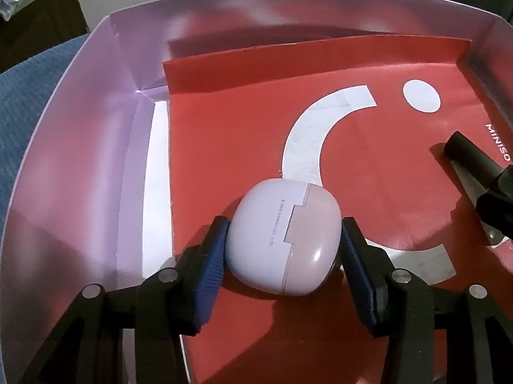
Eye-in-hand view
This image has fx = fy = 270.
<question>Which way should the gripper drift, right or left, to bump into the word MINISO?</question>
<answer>right</answer>
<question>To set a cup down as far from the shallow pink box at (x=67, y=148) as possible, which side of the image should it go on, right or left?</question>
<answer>right</answer>
